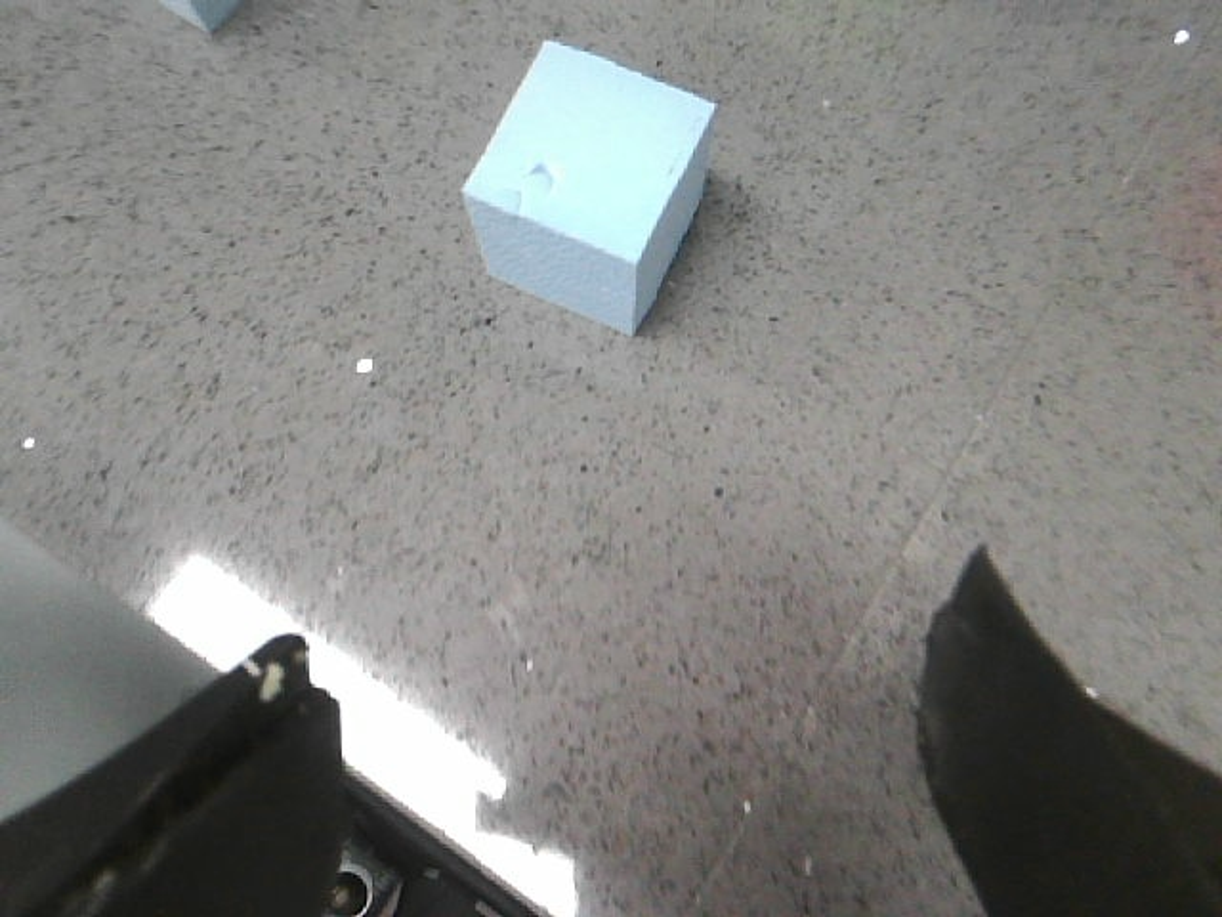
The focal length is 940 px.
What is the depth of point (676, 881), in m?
0.289
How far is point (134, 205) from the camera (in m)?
0.353
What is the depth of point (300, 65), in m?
0.370
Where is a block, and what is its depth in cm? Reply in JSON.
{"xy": [583, 190], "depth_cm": 28.6}
